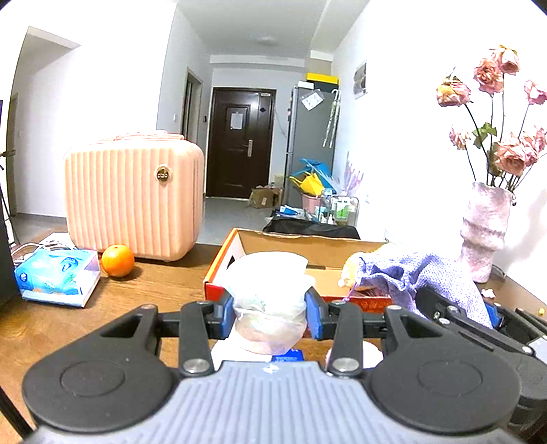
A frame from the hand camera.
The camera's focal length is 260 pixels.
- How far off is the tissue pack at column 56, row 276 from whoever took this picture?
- Around 274 mm.
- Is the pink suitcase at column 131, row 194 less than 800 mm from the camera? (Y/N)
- Y.
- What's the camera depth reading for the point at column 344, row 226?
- Around 1233 mm.
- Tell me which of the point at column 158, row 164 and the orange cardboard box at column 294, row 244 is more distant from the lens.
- The orange cardboard box at column 294, row 244.
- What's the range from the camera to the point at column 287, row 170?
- Around 2974 mm.
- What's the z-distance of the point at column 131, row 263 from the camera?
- Around 403 mm.
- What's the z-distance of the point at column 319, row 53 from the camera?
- Around 3030 mm.
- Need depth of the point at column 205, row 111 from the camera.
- Around 4081 mm.
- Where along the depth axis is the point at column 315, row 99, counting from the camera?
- Around 2695 mm.
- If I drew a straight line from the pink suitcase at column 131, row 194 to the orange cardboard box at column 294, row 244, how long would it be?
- Around 329 mm.
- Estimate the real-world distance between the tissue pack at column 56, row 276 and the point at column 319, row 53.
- Around 3926 mm.
